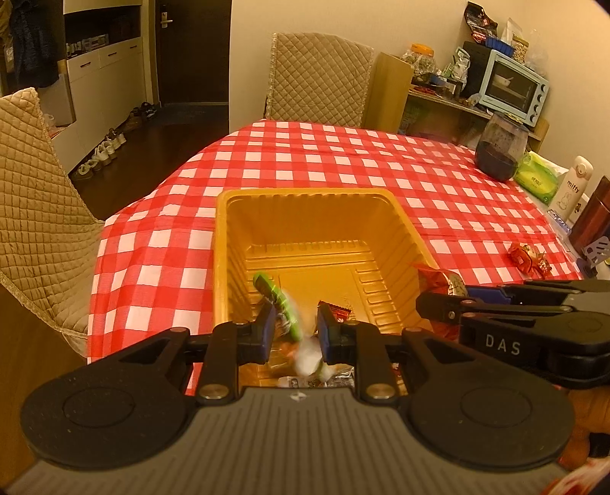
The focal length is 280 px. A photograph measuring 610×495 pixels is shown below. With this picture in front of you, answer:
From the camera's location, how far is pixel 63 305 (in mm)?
573

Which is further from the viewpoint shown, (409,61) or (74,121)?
(74,121)

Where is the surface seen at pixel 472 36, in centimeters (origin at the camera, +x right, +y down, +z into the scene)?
(88.4, -103.3, 94.3)

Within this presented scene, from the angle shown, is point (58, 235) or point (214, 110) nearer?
point (58, 235)

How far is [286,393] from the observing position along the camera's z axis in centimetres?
6.0

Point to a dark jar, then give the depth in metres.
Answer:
[500, 150], 0.549 metres

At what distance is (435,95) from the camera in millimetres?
1024

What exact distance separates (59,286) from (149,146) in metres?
1.832

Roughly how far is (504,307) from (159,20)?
3.428 meters

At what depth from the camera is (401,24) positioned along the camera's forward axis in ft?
3.442

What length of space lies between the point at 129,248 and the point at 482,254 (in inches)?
20.56

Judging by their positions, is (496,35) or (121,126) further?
(121,126)

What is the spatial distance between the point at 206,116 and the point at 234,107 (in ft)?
4.698

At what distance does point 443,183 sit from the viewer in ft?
1.737

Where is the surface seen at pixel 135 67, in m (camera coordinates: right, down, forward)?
(-1.633, -1.754, 2.128)

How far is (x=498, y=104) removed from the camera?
1022 millimetres

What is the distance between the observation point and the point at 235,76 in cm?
125.5

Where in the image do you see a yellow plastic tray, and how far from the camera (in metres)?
(309, 198), 0.332 metres

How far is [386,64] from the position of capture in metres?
1.113

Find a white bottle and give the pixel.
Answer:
[572,187]

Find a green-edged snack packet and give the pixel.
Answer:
[284, 308]
